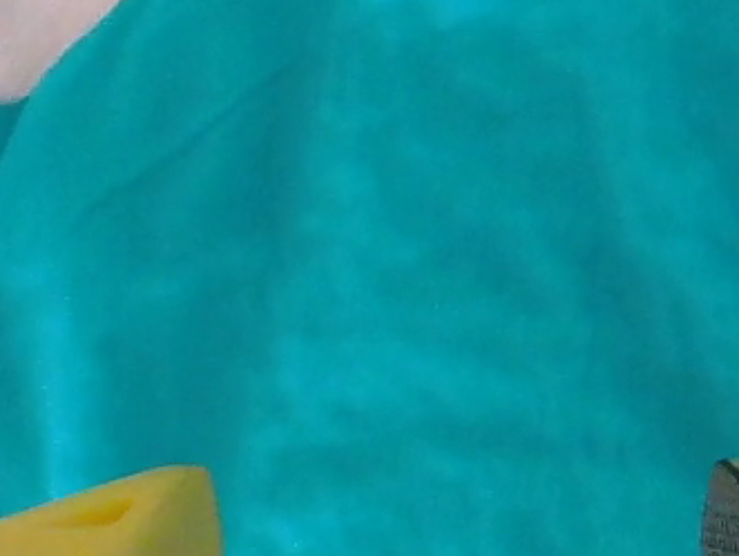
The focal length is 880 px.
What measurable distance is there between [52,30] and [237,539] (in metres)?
0.127

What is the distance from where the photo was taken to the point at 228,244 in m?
0.179

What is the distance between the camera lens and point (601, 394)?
0.438ft

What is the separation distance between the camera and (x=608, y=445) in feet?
0.439

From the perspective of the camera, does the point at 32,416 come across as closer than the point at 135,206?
No

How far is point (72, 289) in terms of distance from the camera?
0.695ft

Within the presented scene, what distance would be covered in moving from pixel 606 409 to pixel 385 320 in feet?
0.140

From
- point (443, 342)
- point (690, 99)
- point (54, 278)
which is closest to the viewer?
point (690, 99)

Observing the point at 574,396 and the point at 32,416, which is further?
the point at 32,416

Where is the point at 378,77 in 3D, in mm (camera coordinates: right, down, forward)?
(2, -36, 153)

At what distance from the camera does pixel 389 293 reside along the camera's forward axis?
15.6 cm

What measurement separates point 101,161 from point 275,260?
0.055m

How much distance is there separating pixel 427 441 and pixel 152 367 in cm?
7.0

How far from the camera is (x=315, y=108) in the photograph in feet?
0.533

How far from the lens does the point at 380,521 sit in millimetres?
162

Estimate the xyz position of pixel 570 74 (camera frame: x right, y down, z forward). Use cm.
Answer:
(3.1, -3.1, 13.1)

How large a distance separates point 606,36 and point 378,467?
0.085 m

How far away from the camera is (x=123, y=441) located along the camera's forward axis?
204 millimetres

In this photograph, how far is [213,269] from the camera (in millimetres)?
182

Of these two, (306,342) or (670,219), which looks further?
(306,342)

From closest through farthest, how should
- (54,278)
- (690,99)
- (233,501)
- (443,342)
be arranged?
1. (690,99)
2. (443,342)
3. (233,501)
4. (54,278)

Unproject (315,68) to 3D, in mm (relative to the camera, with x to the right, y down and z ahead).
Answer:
(-10, -39, 162)

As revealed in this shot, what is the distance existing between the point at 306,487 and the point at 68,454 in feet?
0.237
